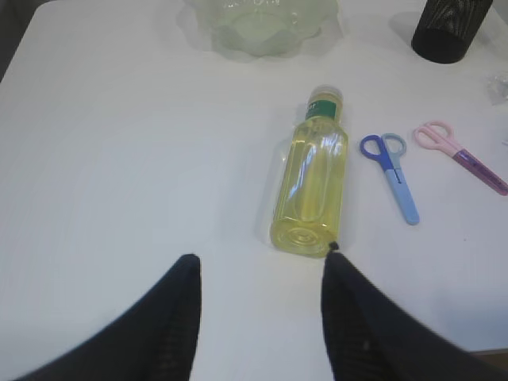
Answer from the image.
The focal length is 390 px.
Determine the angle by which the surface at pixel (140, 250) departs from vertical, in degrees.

90

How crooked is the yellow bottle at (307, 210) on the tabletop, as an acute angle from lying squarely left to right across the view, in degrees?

78

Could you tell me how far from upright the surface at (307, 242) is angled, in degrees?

4

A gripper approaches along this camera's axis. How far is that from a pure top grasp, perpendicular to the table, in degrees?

35

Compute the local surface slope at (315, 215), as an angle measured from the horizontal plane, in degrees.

13

